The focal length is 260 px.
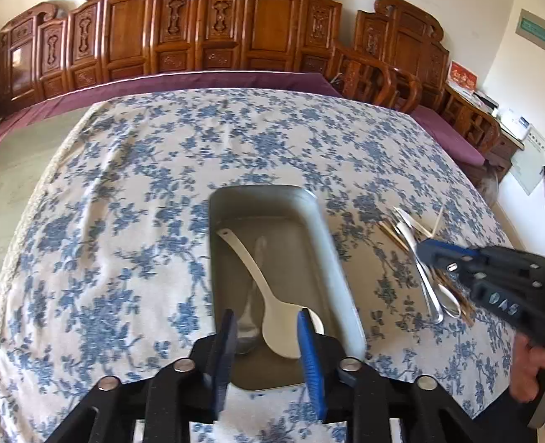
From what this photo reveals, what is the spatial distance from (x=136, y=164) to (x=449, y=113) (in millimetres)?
1720

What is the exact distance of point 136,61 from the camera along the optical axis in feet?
3.16

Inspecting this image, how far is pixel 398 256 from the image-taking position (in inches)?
12.89

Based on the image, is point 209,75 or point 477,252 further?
point 209,75

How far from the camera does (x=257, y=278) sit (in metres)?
0.25

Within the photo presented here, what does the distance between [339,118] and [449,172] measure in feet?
1.04

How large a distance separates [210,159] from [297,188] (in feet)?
0.57

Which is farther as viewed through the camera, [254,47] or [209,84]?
[254,47]

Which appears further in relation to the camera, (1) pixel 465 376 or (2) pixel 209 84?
(2) pixel 209 84

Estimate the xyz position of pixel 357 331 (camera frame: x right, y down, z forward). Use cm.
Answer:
(7.4, 9.2, 19.7)

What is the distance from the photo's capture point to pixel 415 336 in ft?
0.82

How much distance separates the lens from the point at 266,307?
0.24 meters

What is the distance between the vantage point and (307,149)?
460 millimetres

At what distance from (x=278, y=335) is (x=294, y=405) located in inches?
2.77

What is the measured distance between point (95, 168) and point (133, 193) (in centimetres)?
11.5

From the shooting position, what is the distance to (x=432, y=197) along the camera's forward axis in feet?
1.46

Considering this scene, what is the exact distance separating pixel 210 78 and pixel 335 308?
107.7cm

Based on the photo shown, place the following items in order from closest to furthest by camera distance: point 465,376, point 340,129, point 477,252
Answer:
1. point 477,252
2. point 465,376
3. point 340,129

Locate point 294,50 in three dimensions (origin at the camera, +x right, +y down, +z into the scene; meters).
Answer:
(0.116, -0.880, 1.102)

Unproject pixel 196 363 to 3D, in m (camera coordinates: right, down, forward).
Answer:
(-0.028, 0.051, 0.080)

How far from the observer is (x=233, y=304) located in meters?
0.25

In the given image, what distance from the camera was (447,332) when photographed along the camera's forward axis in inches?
10.17

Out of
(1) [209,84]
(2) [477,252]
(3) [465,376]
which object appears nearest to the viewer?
(2) [477,252]
